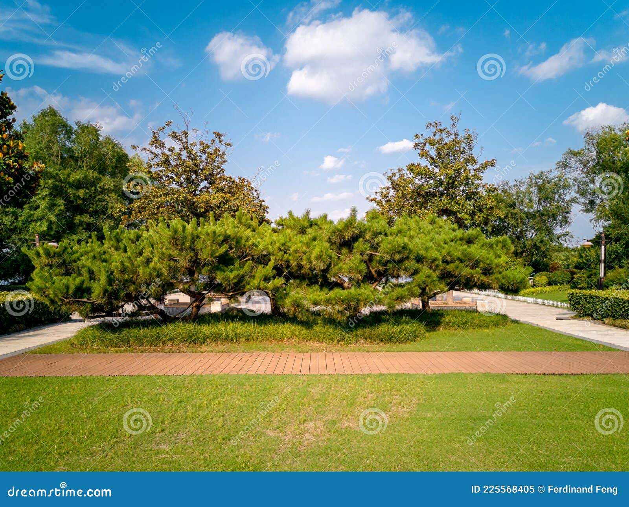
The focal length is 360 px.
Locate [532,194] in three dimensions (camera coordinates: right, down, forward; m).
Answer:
(21.82, -5.93, 36.06)

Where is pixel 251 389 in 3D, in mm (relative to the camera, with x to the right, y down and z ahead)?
(-954, 2062, 5457)

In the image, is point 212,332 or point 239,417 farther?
point 212,332

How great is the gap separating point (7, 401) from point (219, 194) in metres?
13.7

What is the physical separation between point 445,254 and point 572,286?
19.6m

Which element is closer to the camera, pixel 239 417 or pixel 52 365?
pixel 239 417

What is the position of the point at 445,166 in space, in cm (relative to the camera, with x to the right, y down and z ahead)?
(645, -429, 1781)

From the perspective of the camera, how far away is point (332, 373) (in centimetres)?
635

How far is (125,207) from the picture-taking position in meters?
20.0

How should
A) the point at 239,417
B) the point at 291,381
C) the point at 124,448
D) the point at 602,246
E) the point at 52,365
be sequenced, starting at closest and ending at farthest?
the point at 124,448 < the point at 239,417 < the point at 291,381 < the point at 52,365 < the point at 602,246

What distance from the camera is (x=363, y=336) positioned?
8.83 meters

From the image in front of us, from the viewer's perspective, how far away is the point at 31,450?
3662 millimetres

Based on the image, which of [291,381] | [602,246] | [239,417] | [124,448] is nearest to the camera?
[124,448]

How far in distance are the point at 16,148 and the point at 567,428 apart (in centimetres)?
904

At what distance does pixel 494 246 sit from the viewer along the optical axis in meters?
11.1

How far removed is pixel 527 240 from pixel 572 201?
6175 millimetres

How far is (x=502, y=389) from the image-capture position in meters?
5.45

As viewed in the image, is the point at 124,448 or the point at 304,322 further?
the point at 304,322

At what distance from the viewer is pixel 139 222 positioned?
79.2 ft

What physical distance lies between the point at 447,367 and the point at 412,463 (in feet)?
11.9

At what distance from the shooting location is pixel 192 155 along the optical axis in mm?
19219

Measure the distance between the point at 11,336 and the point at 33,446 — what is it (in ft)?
27.6

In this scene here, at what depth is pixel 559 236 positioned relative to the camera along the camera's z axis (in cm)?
3597
